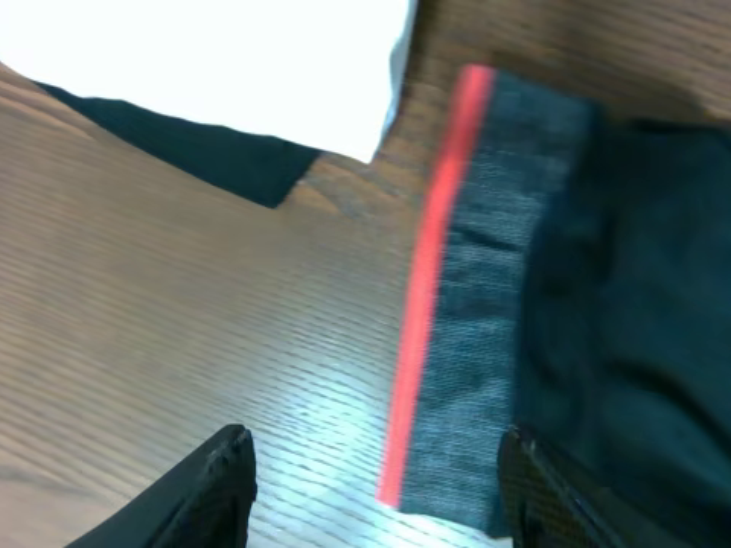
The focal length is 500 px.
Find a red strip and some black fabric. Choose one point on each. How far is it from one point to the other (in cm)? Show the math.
Red strip: pixel (474, 84), depth ≈ 22.4 cm
Black fabric: pixel (255, 165), depth ≈ 23.8 cm
Offset across the image ≈ 10.8 cm
Depth offset = 23.8 - 22.4 = 1.4 cm
Total distance = sqrt(offset across the image^2 + depth offset^2) = sqrt(10.8^2 + 1.4^2) = 10.9 cm
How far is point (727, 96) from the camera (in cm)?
22.0
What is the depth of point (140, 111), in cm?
24.0
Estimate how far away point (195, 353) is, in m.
0.252
